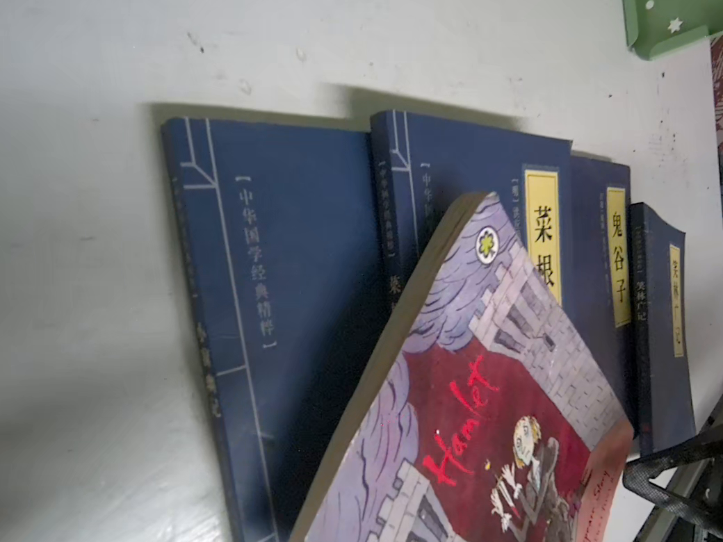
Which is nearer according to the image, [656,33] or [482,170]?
[482,170]

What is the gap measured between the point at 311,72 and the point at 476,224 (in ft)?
0.255

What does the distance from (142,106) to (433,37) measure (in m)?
0.138

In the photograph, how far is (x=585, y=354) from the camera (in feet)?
0.713

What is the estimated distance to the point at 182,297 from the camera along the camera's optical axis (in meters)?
0.137

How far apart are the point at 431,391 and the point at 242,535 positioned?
0.236 feet

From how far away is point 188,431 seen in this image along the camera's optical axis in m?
0.134

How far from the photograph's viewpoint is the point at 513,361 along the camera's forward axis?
0.190 meters

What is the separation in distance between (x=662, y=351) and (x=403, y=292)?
0.291m

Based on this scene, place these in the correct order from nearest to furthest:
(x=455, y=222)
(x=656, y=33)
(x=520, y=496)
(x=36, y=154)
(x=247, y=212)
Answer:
(x=36, y=154)
(x=247, y=212)
(x=455, y=222)
(x=520, y=496)
(x=656, y=33)

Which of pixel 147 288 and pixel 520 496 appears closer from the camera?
pixel 147 288

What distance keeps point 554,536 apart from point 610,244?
0.624 feet

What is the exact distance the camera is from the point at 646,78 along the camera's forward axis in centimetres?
41.2

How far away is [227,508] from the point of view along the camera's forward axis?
13.9cm

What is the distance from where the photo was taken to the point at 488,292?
0.176 metres

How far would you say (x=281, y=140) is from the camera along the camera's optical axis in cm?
15.2

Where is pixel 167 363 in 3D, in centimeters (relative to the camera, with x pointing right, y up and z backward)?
(-5.4, -2.5, -13.3)

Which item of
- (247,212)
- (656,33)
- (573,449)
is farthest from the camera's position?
(656,33)

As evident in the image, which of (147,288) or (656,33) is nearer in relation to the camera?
(147,288)

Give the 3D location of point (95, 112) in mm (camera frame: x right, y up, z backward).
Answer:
(-67, 37, -128)

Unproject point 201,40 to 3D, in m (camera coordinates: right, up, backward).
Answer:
(-0.047, 0.063, -0.149)

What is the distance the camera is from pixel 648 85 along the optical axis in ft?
1.359

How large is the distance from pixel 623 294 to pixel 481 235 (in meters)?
0.217
